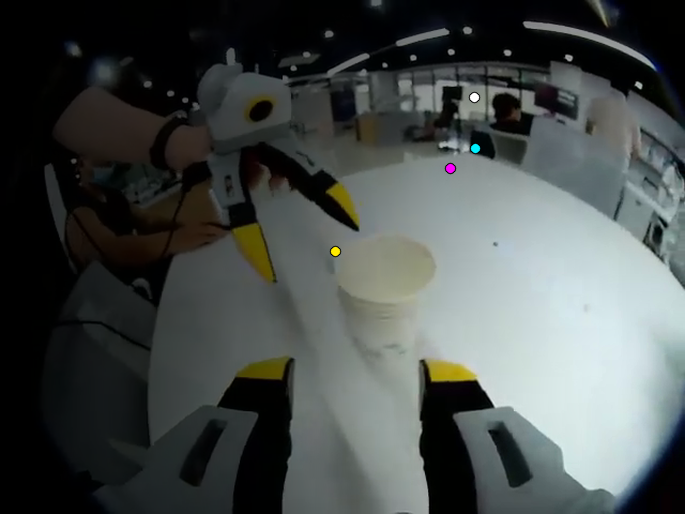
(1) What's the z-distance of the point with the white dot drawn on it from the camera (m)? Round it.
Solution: About 3.5 m
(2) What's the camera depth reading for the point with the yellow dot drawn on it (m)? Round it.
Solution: About 0.4 m
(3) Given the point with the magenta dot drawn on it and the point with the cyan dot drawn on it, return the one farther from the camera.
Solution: The point with the cyan dot drawn on it
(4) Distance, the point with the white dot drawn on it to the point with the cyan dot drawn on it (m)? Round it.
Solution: About 1.6 m
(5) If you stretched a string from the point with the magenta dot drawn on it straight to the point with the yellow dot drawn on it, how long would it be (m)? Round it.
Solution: About 0.6 m
